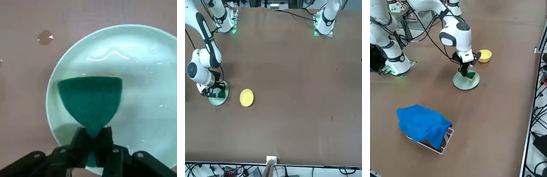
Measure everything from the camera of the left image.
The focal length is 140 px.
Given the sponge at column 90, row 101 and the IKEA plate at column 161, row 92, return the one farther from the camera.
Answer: The IKEA plate.
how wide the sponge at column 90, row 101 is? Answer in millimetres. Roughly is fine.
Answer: 50 millimeters.
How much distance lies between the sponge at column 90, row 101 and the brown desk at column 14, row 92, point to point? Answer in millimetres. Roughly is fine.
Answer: 119 millimeters.
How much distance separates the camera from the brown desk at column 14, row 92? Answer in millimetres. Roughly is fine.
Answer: 186 millimeters.
